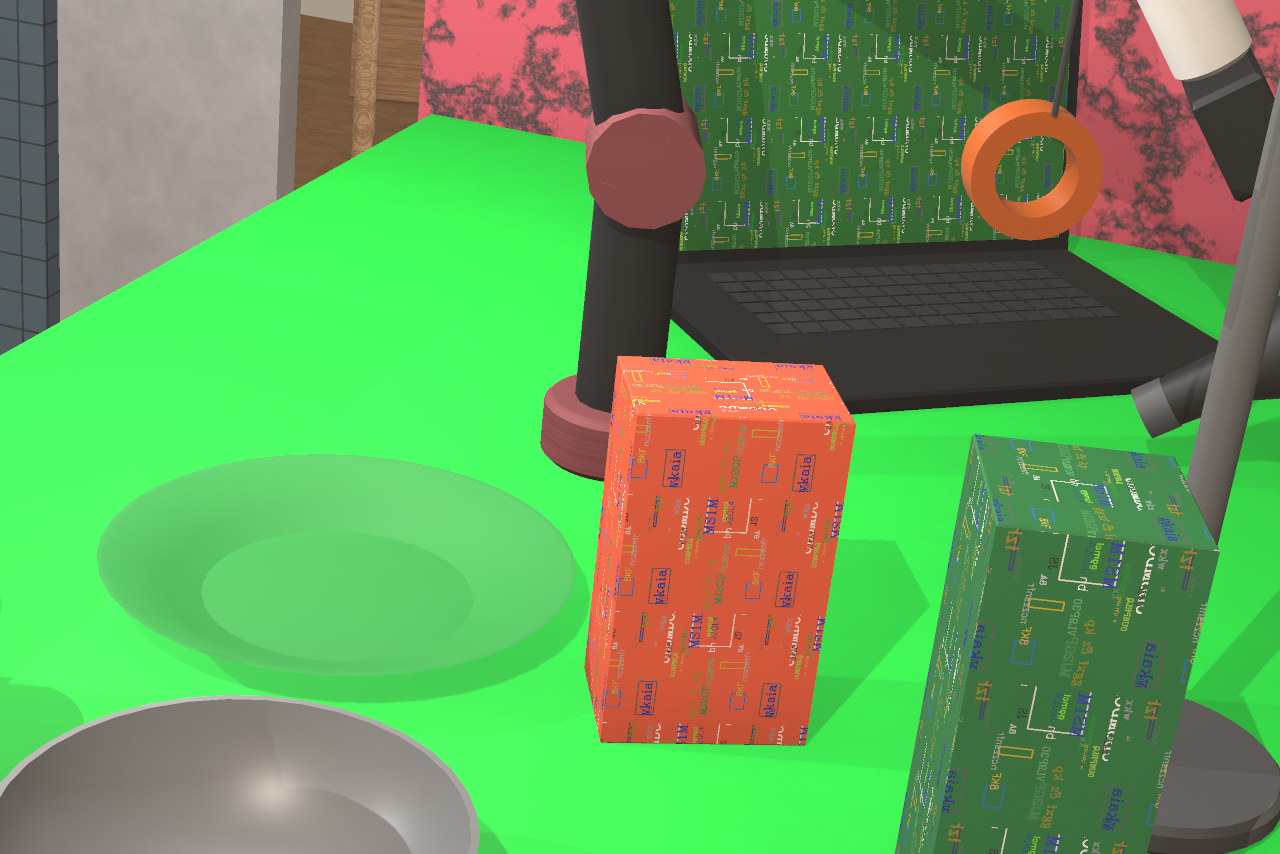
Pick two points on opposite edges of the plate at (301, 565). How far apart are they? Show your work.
Real size ≈ 21.6 cm
Endpoints: (97, 565), (574, 565)
Size in pixels = 574 - 97 = 477 px
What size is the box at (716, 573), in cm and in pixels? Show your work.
Real size ≈ 16.4 cm
Endpoints: (698, 743), (739, 361)
Size in pixels = √((739 - 698)² + (743 - 361)²) = 384 px
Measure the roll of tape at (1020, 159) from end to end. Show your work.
Real size ≈ 5.4 cm
Endpoints: (981, 120), (1080, 219)
Size in pixels = √((1080 - 981)² + (219 - 120)²) = 140 px
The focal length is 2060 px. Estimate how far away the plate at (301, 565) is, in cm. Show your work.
Depth = focal length × real size / size in pixels = 2060 × 21.6 / 477 = 93.3 cm
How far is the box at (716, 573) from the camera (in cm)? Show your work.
Depth = focal length × real size / size in pixels = 2060 × 16.4 / 384 = 88.0 cm
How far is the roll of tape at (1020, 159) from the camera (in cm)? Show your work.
Depth = focal length × real size / size in pixels = 2060 × 5.4 / 140 = 79.5 cm
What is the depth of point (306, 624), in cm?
92.7
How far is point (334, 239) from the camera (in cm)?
142.3
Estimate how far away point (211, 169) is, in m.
2.093
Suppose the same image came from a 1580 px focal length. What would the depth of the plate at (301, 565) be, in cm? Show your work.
Depth = focal length × real size / size in pixels = 1580 × 21.6 / 477 = 71.5 cm
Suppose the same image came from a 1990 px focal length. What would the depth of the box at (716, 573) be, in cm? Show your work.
Depth = focal length × real size / size in pixels = 1990 × 16.4 / 384 = 85.0 cm
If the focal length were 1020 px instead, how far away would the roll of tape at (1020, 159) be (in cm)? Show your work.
Depth = focal length × real size / size in pixels = 1020 × 5.4 / 140 = 39.3 cm
